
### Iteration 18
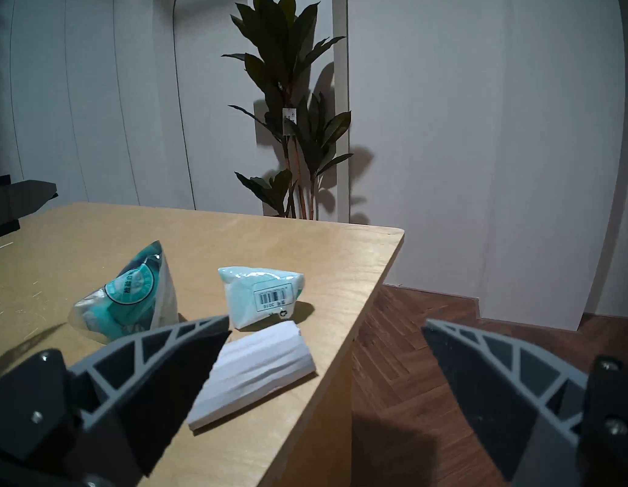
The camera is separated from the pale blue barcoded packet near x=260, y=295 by 27.9 centimetres.
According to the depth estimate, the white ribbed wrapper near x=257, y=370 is 19.8 centimetres from the camera.
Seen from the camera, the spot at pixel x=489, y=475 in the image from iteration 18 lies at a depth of 72.8 centimetres.

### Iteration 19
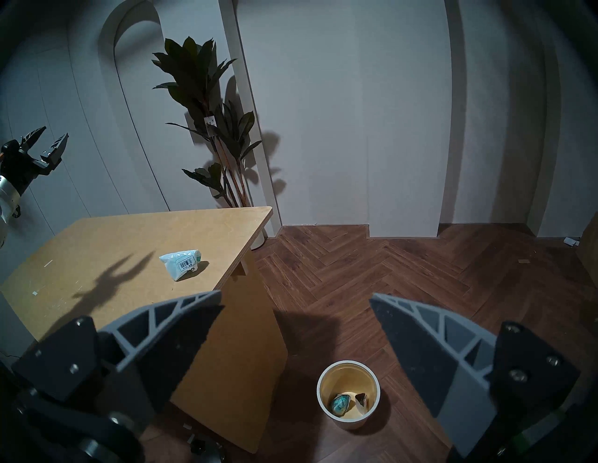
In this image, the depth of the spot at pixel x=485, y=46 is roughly 101.5 centimetres.

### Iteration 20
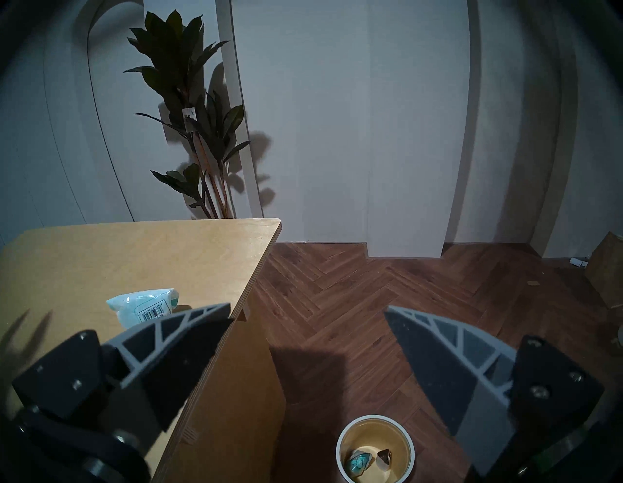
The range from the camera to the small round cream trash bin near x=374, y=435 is 65.2 centimetres.
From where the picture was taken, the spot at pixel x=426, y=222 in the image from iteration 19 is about 155.2 centimetres away.

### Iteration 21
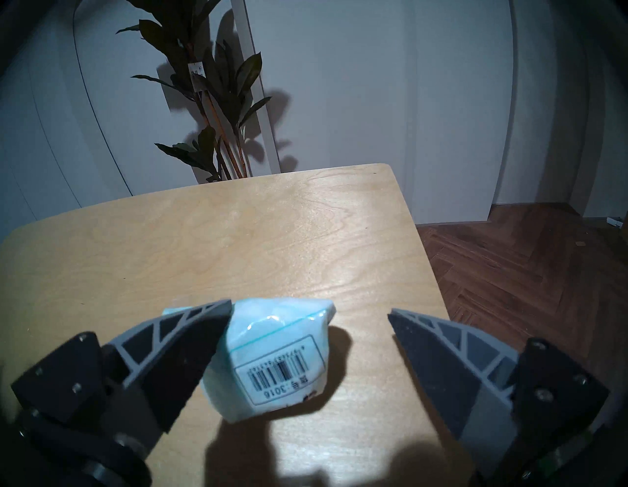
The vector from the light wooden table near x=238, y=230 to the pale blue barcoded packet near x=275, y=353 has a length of 18.3 centimetres.

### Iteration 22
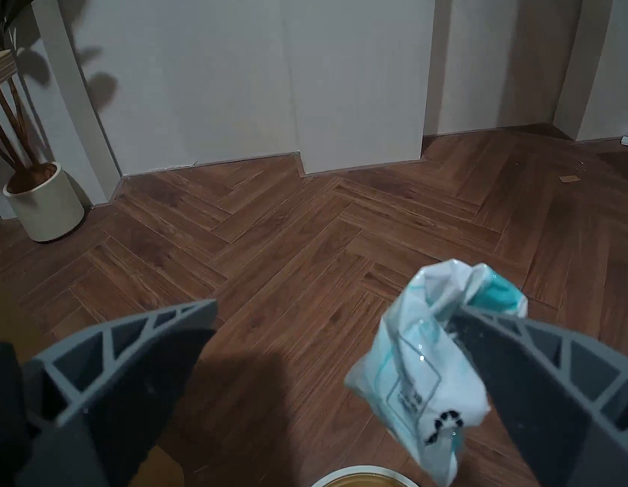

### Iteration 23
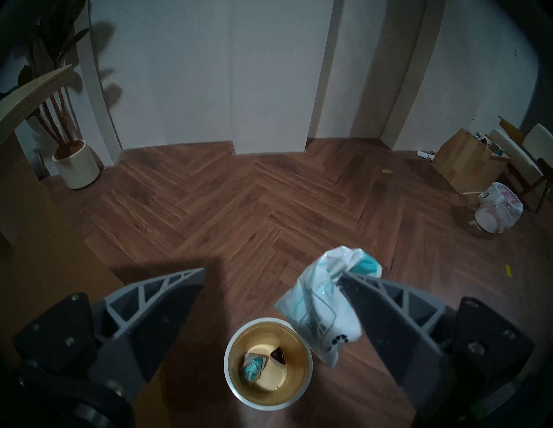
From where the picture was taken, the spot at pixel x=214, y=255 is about 87.3 centimetres away.
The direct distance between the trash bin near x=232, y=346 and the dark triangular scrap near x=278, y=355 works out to 17.9 centimetres.
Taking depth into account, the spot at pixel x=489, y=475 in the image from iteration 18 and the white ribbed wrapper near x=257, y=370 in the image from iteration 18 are 96.9 centimetres apart.
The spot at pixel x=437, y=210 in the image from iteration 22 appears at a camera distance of 122.0 centimetres.
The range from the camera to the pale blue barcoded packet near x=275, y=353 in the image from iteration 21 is 9.6 centimetres.
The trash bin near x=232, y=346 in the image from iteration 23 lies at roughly 47.7 centimetres from the camera.
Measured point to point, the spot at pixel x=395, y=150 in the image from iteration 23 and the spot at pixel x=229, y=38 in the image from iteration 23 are 148.4 centimetres apart.
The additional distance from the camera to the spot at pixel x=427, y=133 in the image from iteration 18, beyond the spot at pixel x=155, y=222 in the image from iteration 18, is 78.5 centimetres.
